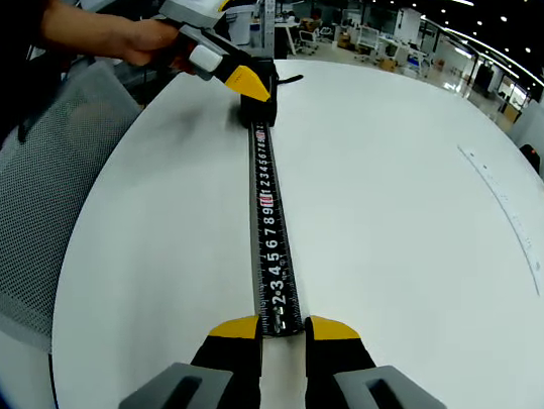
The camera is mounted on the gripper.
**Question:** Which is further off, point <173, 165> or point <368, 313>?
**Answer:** Point <173, 165>.

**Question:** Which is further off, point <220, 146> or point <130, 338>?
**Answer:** Point <220, 146>.

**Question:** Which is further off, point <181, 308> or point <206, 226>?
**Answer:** Point <206, 226>.

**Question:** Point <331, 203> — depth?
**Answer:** 18.3 centimetres.

